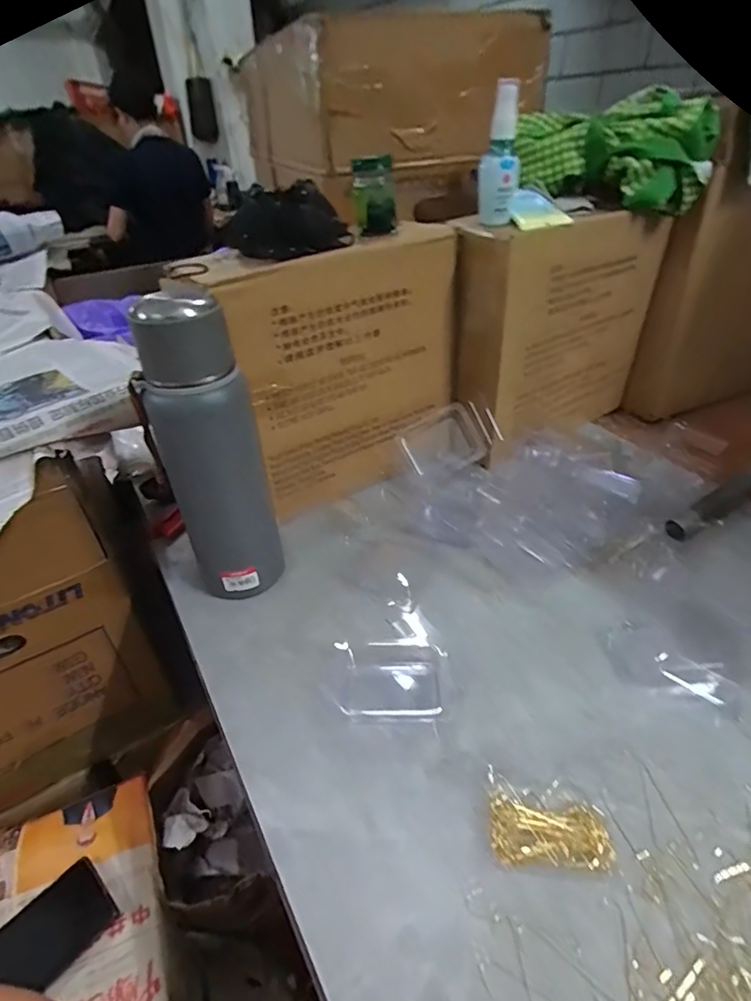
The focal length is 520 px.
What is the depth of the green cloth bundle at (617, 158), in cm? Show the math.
Opposite edges: (517, 124), (712, 162)
Real span: about 22.5 cm
Span in pixels = sqrt((712 - 517)^2 + (162 - 124)^2) = 199 px
Depth = focal length * real span / span in pixels = 520 * 22.5 / 199 = 58.8 cm
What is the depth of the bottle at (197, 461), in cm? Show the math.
Opposite edges: (159, 291), (260, 594)
Real span: about 27.6 cm
Span in pixels = sqrt((260 - 159)^2 + (594 - 291)^2) = 319 px
Depth = focal length * real span / span in pixels = 520 * 27.6 / 319 = 45.0 cm
